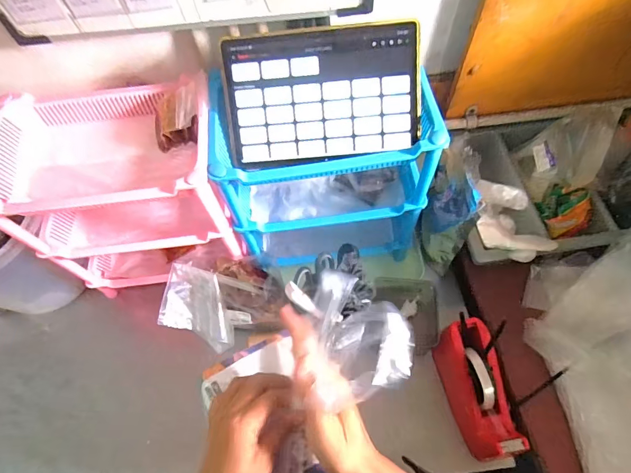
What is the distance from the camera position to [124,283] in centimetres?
74.1

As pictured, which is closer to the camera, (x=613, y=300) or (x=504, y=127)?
(x=613, y=300)

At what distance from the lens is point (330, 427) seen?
33.4cm

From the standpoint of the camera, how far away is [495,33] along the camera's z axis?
0.602 metres

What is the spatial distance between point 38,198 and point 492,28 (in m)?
0.699

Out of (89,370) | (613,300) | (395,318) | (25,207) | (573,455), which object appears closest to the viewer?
(395,318)

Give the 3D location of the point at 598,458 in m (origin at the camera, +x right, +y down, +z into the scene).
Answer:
(0.404, 0.317, 0.555)

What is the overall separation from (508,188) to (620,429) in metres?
0.404

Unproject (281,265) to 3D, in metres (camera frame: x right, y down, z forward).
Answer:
(-0.058, 0.050, 0.669)

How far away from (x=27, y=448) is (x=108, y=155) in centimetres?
50.2

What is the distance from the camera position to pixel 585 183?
66.8 centimetres

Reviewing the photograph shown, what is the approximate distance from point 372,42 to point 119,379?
2.285 feet

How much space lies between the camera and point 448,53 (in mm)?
650

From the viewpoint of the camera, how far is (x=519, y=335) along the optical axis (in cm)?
67.0

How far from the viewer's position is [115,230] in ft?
2.239

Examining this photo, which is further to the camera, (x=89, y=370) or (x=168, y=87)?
(x=89, y=370)

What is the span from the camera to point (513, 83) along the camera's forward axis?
0.701 metres

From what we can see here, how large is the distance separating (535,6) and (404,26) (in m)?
0.247

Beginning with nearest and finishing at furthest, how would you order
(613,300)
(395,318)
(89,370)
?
(395,318) < (613,300) < (89,370)

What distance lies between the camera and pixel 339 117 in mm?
521

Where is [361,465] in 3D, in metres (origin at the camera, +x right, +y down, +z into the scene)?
(0.039, 0.193, 0.329)

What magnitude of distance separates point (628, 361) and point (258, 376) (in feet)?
1.916

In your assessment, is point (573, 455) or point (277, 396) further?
point (573, 455)
